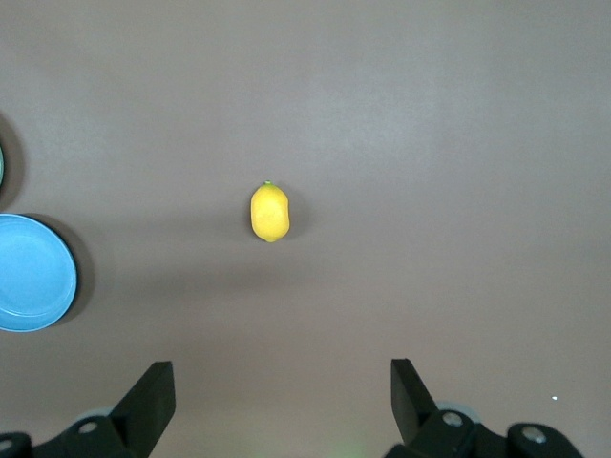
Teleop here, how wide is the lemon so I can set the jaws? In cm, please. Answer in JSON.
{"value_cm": 5.4}
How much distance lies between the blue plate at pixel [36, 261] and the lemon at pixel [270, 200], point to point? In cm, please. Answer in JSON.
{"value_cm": 41.2}
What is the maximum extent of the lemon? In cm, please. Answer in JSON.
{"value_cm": 9.1}
